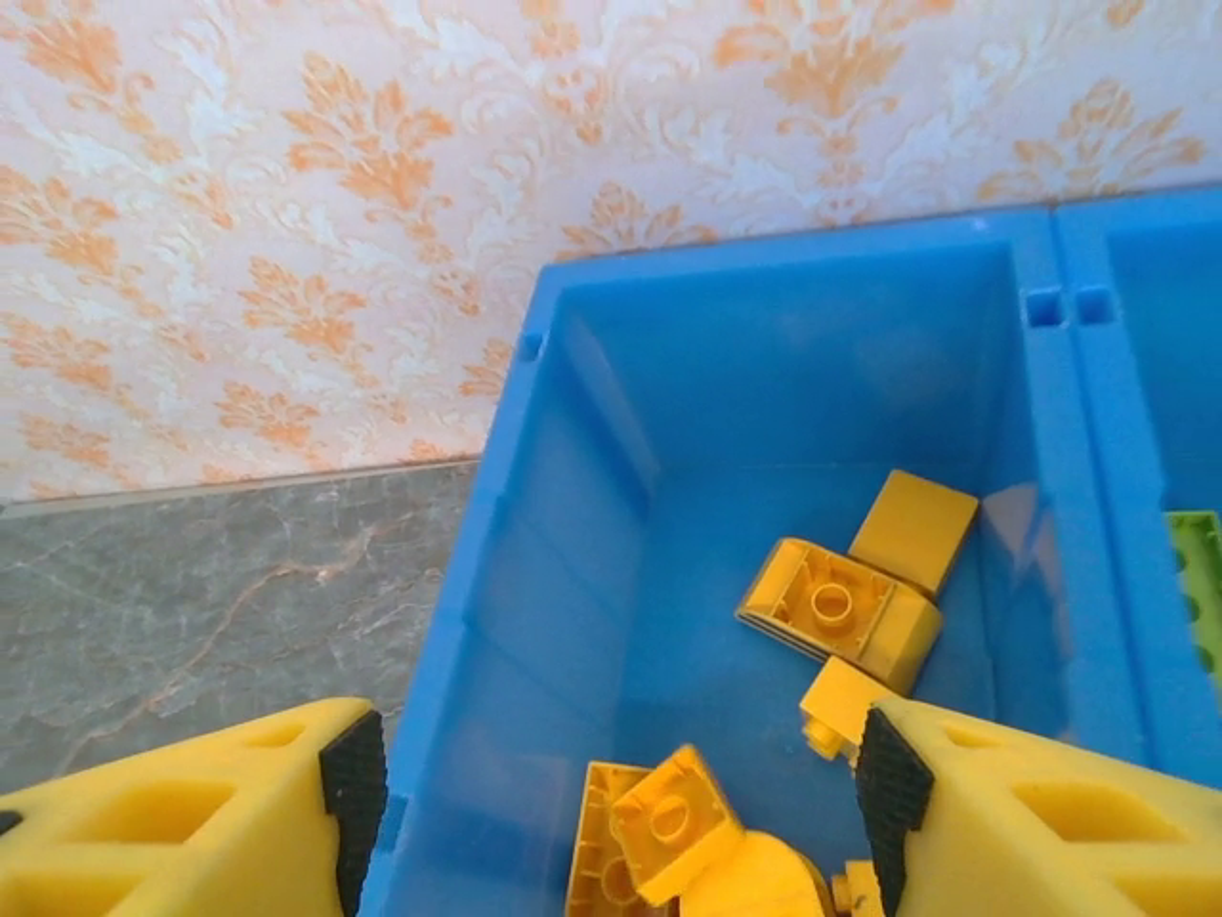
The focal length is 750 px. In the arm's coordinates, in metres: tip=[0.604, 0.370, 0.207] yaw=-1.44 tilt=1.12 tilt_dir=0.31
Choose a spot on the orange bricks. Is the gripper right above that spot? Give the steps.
Orange bricks: at (841, 608)
Going straight down, the gripper lands at: (791, 874)
Offset right in the picture ≈ 0.024 m
Offset up in the picture ≈ 0.078 m
Picture right, in the arm's axes = (cos(yaw), sin(yaw)) = (cos(-1.44), sin(-1.44)) = (0.130, -0.991)
Picture up, in the arm's axes = (-sin(yaw), cos(yaw)) = (0.991, 0.130)
Move = offset right * picture right + offset up * picture up = 0.024 * (0.130, -0.991) + 0.078 * (0.991, 0.130) = (0.080, -0.014) m
Target = tip + move = (0.604, 0.370) + (0.080, -0.014) = (0.684, 0.356) m
Length of the move = sqrt(0.080^2 + (-0.014)^2) = 0.081 m
Lined up (within 0.02 m)? 0.081 >= 0.02, so no
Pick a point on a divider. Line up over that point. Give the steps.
Divider: at (1060, 478)
Going straight down, the gripper lands at: (791, 874)
Offset right in the picture ≈ 0.077 m
Offset up in the picture ≈ 0.064 m
Picture right, in the arm's axes = (cos(yaw), sin(yaw)) = (cos(-1.44), sin(-1.44)) = (0.130, -0.991)
Picture up, in the arm's axes = (-sin(yaw), cos(yaw)) = (0.991, 0.130)
Move = offset right * picture right + offset up * picture up = 0.077 * (0.130, -0.991) + 0.064 * (0.991, 0.130) = (0.073, -0.068) m
Target = tip + move = (0.604, 0.370) + (0.073, -0.068) = (0.677, 0.302) m
Length of the move = sqrt(0.073^2 + (-0.068)^2) = 0.100 m
Lined up before moving (within 0.02 m)? 0.100 >= 0.02, so no
